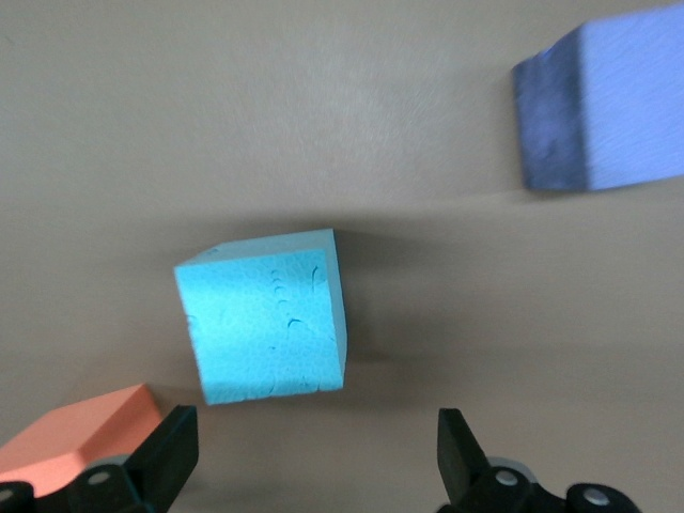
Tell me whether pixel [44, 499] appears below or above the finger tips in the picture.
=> Below
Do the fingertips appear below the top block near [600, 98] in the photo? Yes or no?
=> Yes
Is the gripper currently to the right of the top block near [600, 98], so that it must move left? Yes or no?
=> No
